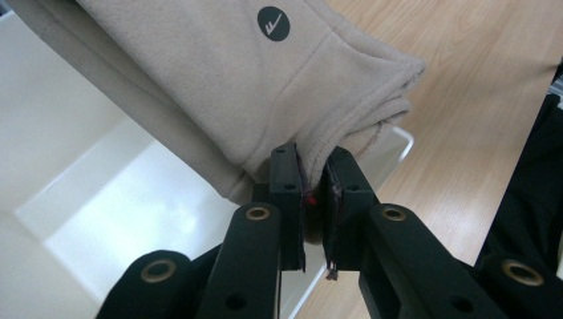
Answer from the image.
Query: Tell me how far into the scene point <349, 233> sits, measured from the camera. (Unit: cm) No need to be exact. Number only.
Result: 8
Query: Need the farther of point <69, 161> and point <319, 221> from the camera.
Result: point <69, 161>
Query: Give the depth of point <90, 75> relative to the camera. (Unit: cm) No need to be exact. Number only.
Result: 11
Query: Does point <105, 154> or point <429, 261> sit farther from the camera?
Result: point <105, 154>
Query: So how far away from us is point <88, 186> in this picture? (Unit: cm) No need to be exact. Number only.
Result: 30
